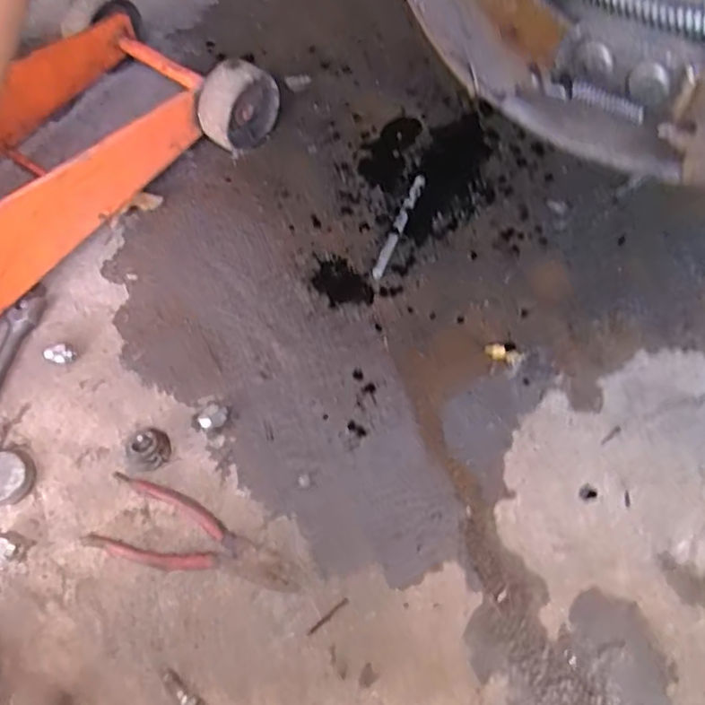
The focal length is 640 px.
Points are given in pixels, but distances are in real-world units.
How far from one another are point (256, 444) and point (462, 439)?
19.7cm

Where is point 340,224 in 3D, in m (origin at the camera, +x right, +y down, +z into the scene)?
(-0.014, -0.145, 0.724)

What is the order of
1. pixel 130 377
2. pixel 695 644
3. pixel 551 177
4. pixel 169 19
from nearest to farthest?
1. pixel 695 644
2. pixel 130 377
3. pixel 551 177
4. pixel 169 19

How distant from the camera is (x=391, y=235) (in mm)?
708

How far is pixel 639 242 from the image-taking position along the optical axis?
0.702 meters

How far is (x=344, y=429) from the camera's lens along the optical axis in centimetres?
61.8

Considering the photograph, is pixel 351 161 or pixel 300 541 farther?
pixel 351 161

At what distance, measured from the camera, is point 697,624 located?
0.535m

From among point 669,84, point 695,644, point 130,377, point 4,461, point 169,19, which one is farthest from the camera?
point 169,19

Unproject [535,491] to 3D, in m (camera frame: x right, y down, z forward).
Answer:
(0.170, 0.128, 0.589)

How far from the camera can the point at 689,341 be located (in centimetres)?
64.9

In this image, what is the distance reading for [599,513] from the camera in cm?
58.0

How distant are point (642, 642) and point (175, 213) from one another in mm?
629

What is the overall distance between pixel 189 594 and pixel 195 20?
2.504 feet

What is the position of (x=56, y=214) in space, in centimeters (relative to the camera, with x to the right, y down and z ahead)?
(-29.1, -13.5, 62.5)

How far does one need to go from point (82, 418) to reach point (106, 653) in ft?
0.714

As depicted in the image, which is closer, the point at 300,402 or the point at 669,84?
the point at 669,84

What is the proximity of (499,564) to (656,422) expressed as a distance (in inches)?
8.22

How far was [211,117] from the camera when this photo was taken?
0.702 m

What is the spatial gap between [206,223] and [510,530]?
17.95 inches

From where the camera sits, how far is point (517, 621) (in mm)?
541

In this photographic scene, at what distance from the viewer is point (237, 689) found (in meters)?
0.521

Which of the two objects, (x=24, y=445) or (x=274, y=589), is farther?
(x=24, y=445)
